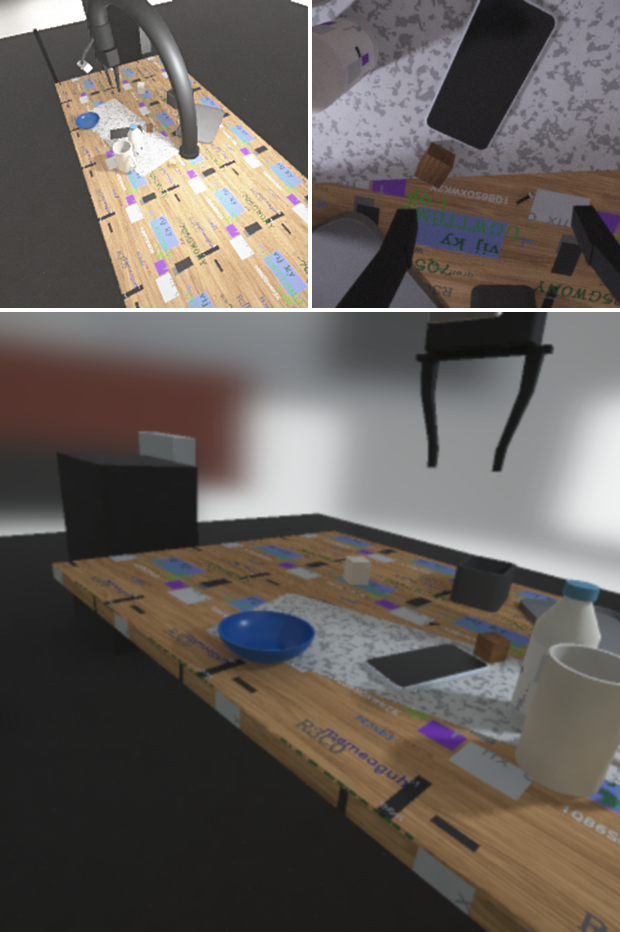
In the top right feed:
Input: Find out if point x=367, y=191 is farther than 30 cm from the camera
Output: yep
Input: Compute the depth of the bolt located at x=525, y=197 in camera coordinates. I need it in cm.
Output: about 43.3 cm
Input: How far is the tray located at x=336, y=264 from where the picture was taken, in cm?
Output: about 50.6 cm
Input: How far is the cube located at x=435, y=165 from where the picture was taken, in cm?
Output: about 39.1 cm
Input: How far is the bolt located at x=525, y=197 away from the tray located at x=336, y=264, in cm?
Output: about 28.0 cm
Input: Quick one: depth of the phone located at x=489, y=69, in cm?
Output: about 36.4 cm
